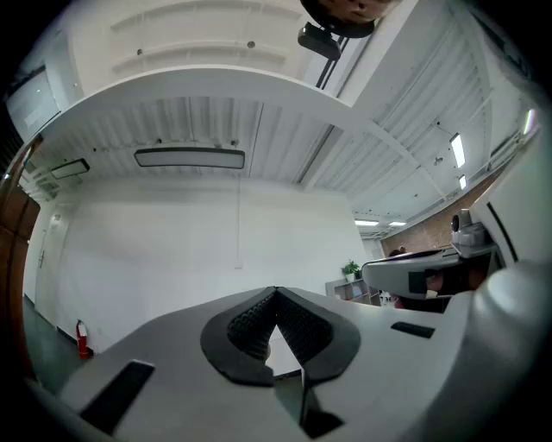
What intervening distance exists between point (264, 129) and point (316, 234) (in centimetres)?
150.6

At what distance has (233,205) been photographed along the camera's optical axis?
5.379ft

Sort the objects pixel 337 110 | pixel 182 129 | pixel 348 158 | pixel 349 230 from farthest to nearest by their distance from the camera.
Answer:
pixel 349 230 > pixel 348 158 > pixel 182 129 > pixel 337 110

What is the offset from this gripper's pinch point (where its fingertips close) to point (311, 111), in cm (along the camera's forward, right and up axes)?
(84.8, 31.4, 105.1)

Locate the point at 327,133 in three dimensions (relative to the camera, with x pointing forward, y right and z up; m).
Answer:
(1.361, 0.625, 1.080)

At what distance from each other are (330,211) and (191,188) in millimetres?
2163

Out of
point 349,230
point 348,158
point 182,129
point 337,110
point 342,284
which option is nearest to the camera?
point 337,110

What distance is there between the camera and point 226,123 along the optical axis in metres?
1.142

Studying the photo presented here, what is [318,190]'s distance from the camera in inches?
89.17

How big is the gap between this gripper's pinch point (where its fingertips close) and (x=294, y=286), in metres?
1.470

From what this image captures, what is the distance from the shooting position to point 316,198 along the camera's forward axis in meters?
2.141

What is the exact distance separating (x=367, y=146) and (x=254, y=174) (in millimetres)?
1741

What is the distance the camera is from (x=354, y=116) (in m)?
0.964

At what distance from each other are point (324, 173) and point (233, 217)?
1.590m

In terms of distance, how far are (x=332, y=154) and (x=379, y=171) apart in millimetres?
1315

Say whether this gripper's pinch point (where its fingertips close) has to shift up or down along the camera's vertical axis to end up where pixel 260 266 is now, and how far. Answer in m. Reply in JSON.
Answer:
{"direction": "down", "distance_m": 0.447}

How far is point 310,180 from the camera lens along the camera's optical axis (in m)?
1.880

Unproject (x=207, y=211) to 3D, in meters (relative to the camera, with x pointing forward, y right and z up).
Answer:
(1.497, -0.852, 0.126)

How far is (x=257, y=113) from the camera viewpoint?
1106 millimetres

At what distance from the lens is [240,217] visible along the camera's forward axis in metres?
1.588

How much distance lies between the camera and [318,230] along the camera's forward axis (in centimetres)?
185.1

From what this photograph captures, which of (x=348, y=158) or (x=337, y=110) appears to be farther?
(x=348, y=158)

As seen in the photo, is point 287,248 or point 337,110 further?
point 287,248

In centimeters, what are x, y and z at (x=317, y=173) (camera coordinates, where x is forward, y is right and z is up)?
(173.0, 58.5, 68.1)

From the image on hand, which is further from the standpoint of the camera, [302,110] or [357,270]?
[357,270]

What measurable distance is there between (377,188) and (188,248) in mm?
3544

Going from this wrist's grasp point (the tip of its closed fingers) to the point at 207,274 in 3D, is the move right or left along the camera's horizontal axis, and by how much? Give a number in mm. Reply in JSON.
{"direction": "left", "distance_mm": 714}
